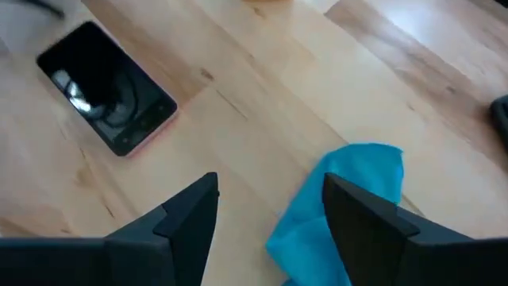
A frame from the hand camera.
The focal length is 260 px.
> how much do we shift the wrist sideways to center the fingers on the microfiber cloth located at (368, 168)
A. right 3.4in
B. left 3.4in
A. right 3.4in
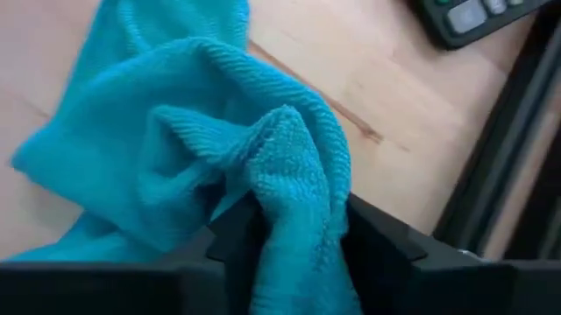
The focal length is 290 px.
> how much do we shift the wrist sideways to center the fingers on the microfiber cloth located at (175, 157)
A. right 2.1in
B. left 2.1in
B. left 2.1in
